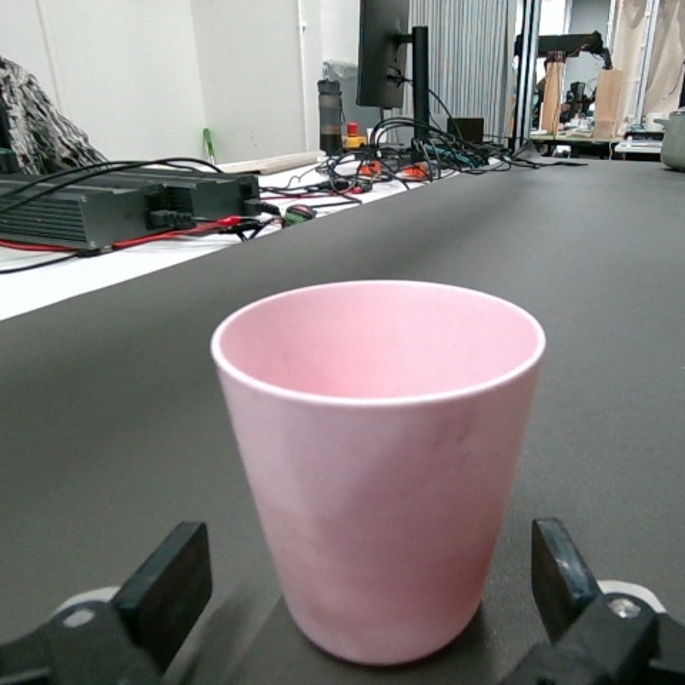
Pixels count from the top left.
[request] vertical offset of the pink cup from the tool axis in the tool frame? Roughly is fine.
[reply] Target offset 4 cm up.
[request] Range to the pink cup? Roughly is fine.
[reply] Close to 10 cm.
